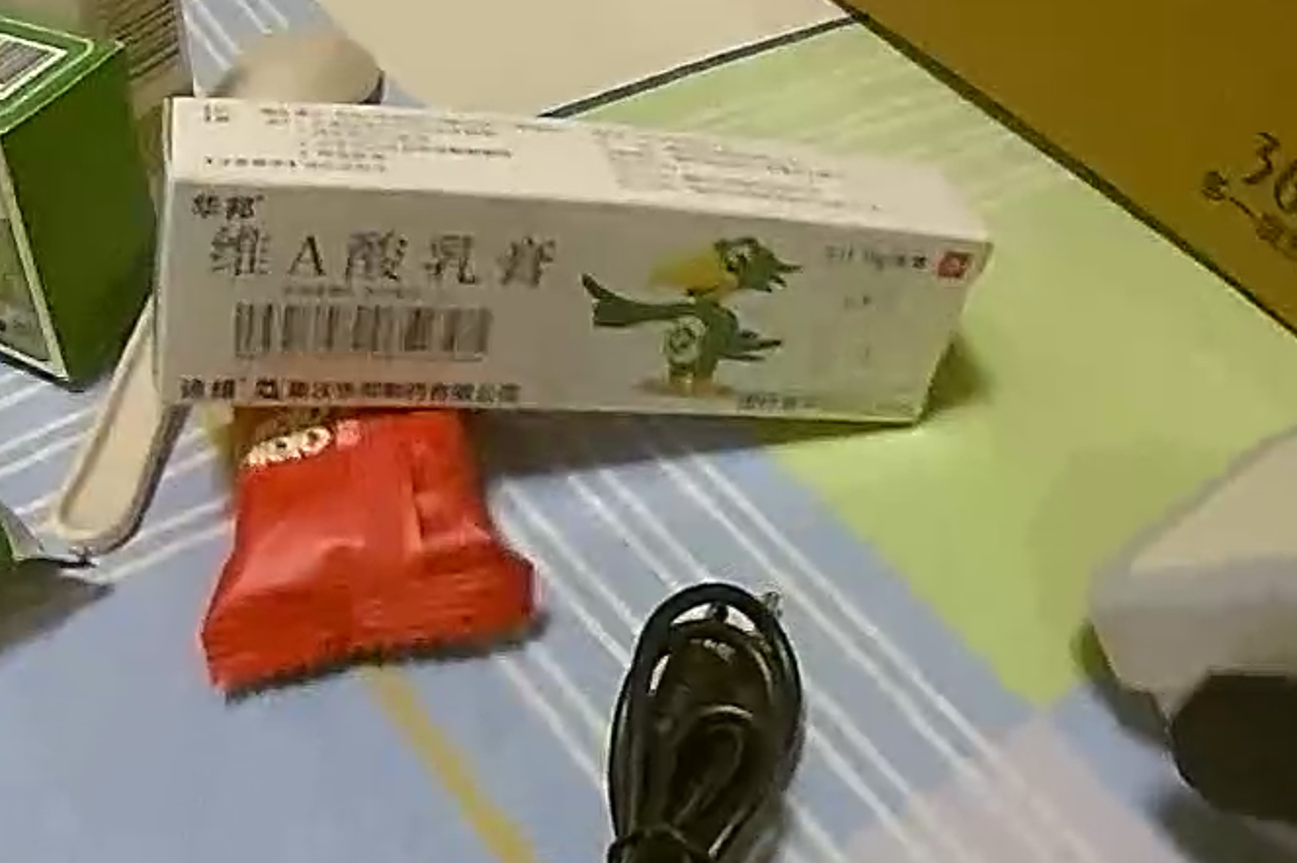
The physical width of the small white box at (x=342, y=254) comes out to 43 mm.
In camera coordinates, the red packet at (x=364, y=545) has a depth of 201 mm.
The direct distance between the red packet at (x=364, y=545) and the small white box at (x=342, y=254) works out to 41 mm.
